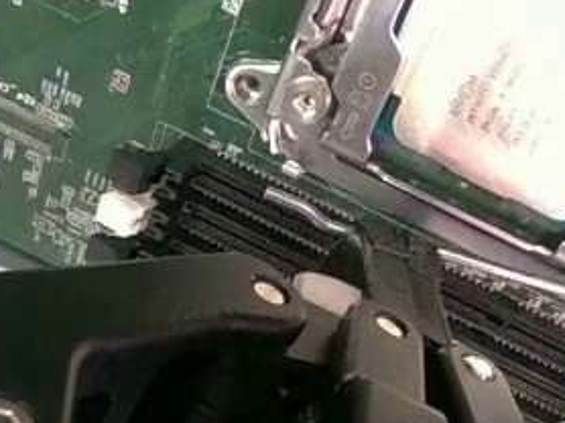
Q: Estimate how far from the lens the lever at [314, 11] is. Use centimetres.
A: It's 14.7 centimetres away.
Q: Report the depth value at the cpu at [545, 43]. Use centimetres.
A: 13.5 centimetres, roughly.
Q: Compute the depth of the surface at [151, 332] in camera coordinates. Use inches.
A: I'd estimate 3.6 inches.
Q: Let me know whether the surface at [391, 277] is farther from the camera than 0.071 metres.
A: Yes
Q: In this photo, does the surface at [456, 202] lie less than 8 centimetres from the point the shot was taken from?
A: No
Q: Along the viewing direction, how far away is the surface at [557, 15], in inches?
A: The surface at [557, 15] sits about 5.2 inches away.
